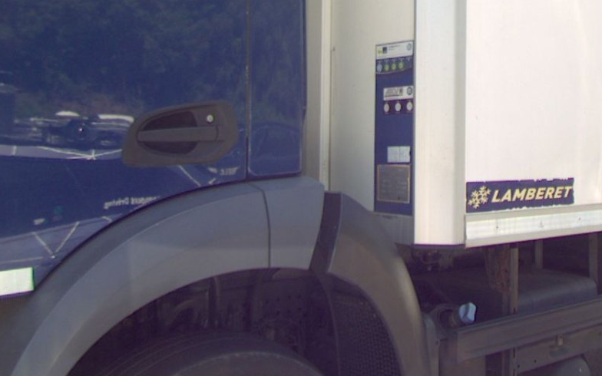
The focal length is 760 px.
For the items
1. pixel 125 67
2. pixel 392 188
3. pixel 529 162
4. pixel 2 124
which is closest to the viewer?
pixel 2 124

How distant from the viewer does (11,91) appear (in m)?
1.71

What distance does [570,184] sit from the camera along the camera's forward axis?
106 inches

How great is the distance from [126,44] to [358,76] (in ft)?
3.73

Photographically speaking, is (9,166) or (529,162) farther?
(529,162)

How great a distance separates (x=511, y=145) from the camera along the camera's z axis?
2509 mm

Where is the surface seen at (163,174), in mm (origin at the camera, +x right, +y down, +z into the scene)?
(-329, -34, 1905)

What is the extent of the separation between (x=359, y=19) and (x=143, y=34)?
1150mm

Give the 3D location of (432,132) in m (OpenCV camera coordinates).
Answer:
(0.43, -0.17, 2.43)

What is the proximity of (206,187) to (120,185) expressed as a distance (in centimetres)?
23

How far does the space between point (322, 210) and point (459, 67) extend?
2.78 feet

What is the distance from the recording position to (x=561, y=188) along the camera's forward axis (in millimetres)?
2632

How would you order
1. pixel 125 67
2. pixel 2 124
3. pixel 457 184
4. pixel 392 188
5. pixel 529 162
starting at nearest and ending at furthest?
pixel 2 124
pixel 125 67
pixel 457 184
pixel 529 162
pixel 392 188

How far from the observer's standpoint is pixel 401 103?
2.63 meters

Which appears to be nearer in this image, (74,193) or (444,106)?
(74,193)

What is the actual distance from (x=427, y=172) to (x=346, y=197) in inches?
17.0

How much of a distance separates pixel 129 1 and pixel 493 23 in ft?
4.00

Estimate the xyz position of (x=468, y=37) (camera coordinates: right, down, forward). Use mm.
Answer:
(538, -461, 2368)

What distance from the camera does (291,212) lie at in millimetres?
2854

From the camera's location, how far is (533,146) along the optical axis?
2.58 meters

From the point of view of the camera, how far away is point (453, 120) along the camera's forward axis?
7.82 feet

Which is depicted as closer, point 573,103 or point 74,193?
point 74,193

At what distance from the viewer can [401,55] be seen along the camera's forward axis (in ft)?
8.51
